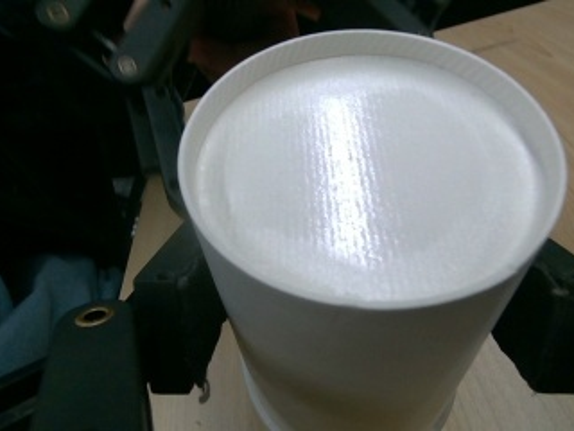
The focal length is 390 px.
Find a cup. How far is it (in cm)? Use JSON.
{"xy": [373, 171], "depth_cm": 6.7}
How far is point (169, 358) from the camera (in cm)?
7.2
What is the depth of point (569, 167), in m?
0.27
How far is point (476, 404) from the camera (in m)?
0.18
